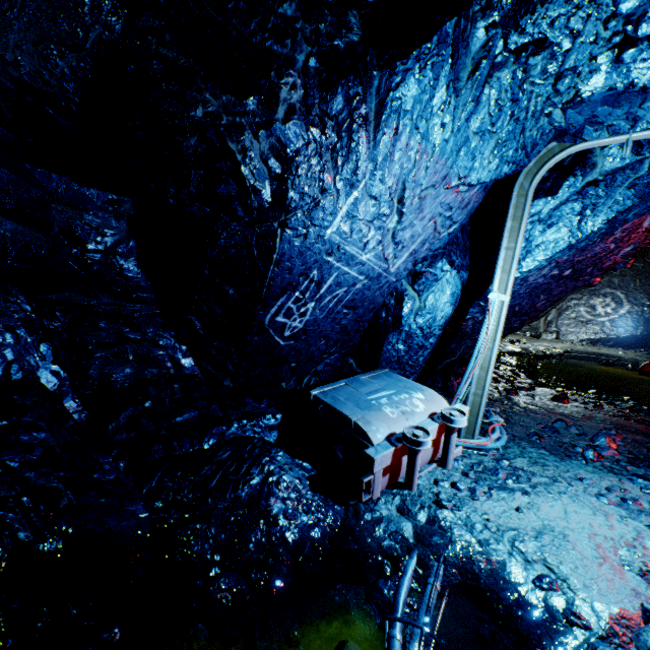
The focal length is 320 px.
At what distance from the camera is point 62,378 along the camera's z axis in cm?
293

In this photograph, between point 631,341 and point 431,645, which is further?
point 631,341

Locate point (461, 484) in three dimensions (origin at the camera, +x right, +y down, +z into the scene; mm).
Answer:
(1364, 1598, 3246)

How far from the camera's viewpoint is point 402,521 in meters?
2.82

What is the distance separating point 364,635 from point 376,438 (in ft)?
4.70

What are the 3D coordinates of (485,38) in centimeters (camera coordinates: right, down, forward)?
(127, -227, 257)

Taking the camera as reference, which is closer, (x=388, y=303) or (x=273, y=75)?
(x=273, y=75)

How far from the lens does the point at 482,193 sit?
3822 mm

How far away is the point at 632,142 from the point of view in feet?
11.1

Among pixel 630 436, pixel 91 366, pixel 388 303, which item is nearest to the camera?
pixel 91 366

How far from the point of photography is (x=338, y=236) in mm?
3234

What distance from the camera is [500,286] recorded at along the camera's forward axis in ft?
13.2

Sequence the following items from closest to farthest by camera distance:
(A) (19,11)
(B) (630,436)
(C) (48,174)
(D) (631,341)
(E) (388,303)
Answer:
(A) (19,11) < (C) (48,174) < (E) (388,303) < (B) (630,436) < (D) (631,341)

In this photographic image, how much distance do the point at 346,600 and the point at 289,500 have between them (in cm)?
81

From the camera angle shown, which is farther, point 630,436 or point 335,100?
point 630,436

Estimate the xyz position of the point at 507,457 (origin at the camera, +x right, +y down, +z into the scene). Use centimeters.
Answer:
(223, 162, 397)

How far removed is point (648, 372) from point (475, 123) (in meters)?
12.3

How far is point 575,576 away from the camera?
2.33m

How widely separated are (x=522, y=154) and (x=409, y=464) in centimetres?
342

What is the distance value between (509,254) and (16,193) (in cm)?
484

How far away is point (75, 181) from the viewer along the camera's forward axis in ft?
8.73

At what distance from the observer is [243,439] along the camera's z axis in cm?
320

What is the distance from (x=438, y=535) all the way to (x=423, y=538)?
13 centimetres
